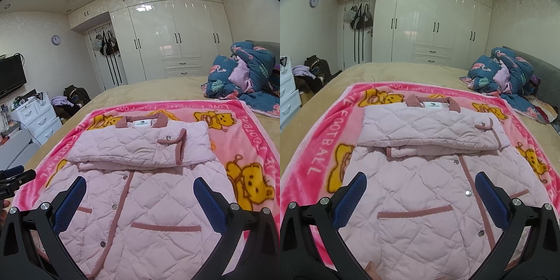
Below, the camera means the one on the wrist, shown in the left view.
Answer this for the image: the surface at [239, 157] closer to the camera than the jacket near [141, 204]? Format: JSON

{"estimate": false}

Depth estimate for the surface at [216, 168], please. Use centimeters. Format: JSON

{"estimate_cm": 30.8}

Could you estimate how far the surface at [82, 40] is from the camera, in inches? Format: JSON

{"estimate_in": 98.5}

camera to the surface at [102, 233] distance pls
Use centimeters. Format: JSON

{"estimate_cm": 23.0}

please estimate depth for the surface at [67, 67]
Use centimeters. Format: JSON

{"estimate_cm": 215.5}

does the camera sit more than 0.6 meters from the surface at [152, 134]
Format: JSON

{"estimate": false}

